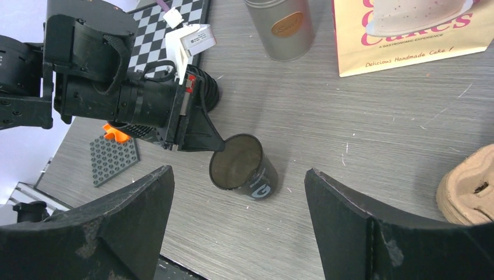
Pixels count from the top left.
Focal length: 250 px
**Which is the far one, the cup @ (x=242, y=171) or the chessboard?
A. the cup B. the chessboard**
B

**Width across the cup @ (x=242, y=171), please.
A. 14.5 centimeters B. 8.3 centimeters**
B

